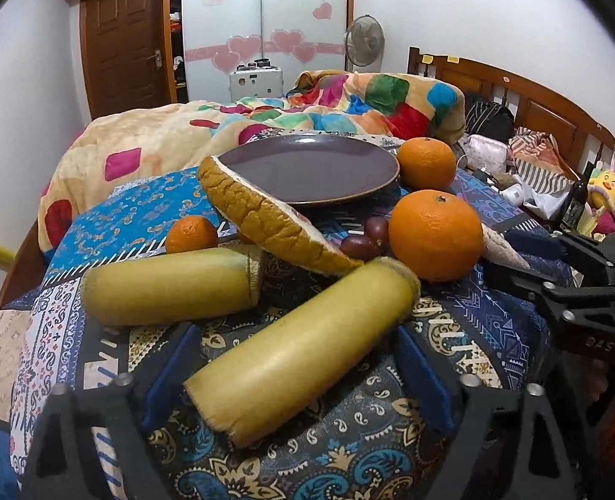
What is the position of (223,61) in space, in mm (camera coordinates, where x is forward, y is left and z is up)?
(1508, 614, 1426)

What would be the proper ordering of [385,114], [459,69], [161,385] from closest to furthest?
[161,385] → [385,114] → [459,69]

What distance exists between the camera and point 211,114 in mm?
677

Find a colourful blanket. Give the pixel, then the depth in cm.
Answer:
[340,104], 80.4 cm

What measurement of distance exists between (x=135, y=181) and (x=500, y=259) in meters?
0.507

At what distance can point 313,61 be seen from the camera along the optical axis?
5.736 feet

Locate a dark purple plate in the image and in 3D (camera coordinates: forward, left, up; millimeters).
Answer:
[310,168], at (262, -3, 85)

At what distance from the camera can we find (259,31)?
4.744ft

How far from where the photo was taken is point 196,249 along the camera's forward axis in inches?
5.42

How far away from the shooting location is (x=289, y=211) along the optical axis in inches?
4.67

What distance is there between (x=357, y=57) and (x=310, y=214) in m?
1.832

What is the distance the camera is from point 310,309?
100mm

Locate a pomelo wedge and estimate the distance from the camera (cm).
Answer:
(267, 218), 11.5 cm

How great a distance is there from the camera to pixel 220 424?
2.48 inches

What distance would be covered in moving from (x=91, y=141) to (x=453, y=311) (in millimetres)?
782

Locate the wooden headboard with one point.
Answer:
(508, 92)

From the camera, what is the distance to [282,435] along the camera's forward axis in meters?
0.083

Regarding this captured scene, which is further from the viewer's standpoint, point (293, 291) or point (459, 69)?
point (459, 69)

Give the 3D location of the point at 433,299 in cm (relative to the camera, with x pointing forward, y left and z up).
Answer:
(13.6, -7.3, -2.8)

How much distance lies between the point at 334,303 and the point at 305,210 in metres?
0.119

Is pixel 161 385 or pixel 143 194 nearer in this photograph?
pixel 161 385
